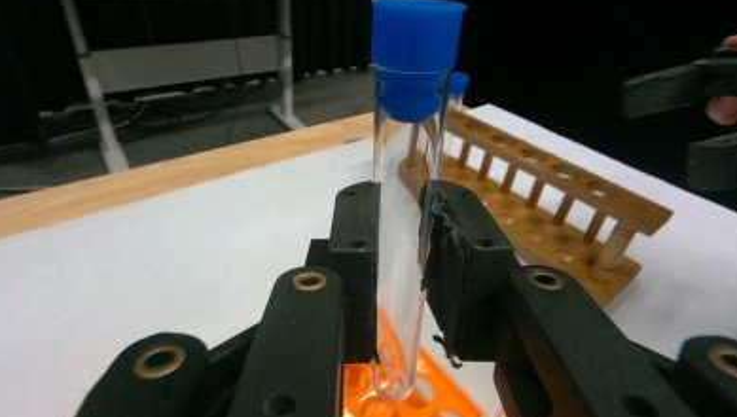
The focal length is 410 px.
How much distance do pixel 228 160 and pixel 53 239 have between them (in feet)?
0.67

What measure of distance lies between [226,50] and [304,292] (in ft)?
5.98

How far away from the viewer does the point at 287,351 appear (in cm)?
5.7

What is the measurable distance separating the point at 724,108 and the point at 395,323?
26.9 centimetres

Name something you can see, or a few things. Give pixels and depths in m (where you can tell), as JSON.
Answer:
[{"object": "clear test tube", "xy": [400, 232]}, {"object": "blue cap", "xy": [417, 55], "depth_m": 0.063}]

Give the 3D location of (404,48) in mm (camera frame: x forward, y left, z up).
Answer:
(63, -6, 25)

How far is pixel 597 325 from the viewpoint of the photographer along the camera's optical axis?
0.202ft

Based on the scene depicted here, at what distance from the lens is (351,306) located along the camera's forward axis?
8.2 cm

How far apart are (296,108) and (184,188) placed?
5.748ft

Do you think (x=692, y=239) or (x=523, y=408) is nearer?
(x=523, y=408)

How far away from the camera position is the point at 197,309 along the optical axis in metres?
0.29

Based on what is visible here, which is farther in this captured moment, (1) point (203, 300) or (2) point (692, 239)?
(2) point (692, 239)

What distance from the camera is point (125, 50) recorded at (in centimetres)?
144.8

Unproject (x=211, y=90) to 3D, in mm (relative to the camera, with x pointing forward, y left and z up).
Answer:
(2181, 843, 634)

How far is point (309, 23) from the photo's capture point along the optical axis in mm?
2269

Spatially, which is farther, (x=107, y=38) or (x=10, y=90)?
(x=107, y=38)

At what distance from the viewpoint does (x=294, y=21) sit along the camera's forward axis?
220.6 centimetres

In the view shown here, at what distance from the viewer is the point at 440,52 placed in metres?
0.06
